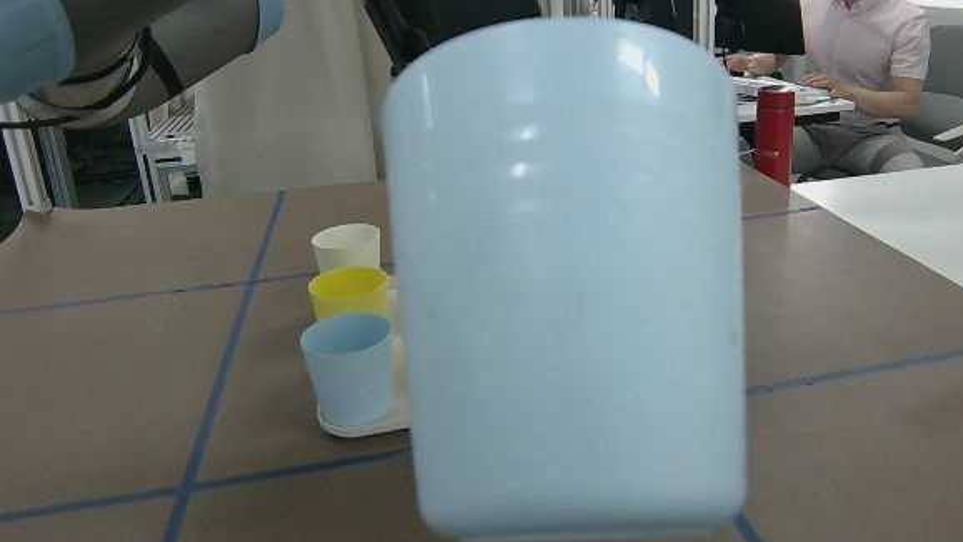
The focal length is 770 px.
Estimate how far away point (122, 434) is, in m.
0.682
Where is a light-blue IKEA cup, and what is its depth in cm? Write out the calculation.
Position in the image: (560, 150)
Endpoints: (554, 18), (582, 539)
Span in pixels = √((582 − 554)² + (539 − 18)²) = 522 px
Real span ≈ 10.1 cm
Depth = focal length × real span ÷ span in pixels = 770 × 10.1 ÷ 522 = 14.9 cm
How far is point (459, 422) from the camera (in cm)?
15.0
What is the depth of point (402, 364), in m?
0.762
